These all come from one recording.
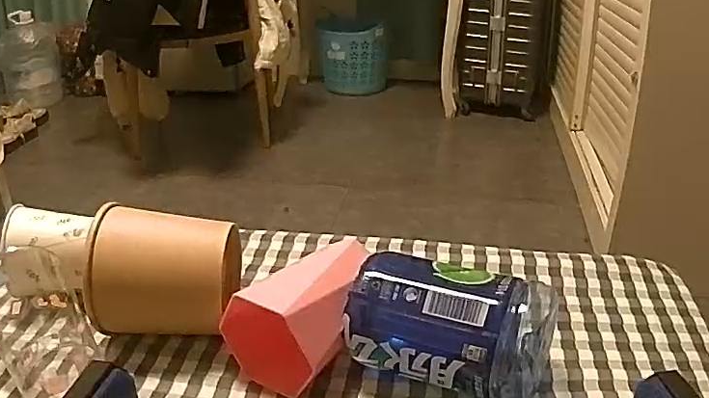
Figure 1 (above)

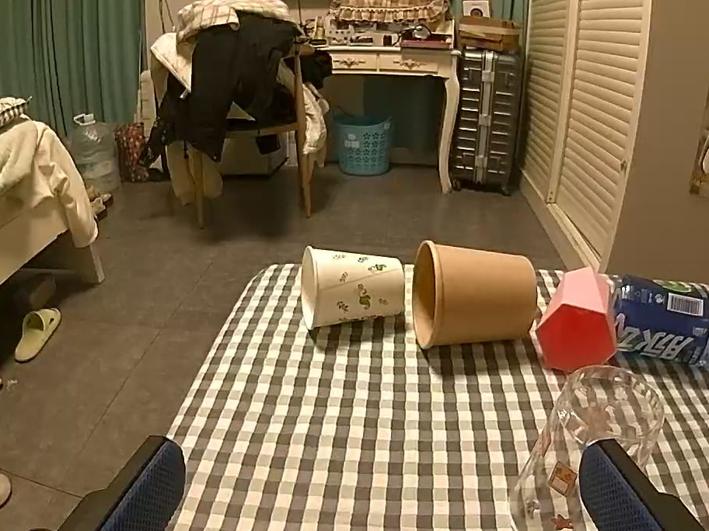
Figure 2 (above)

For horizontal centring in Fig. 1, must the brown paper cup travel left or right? Right
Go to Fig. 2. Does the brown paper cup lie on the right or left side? Right
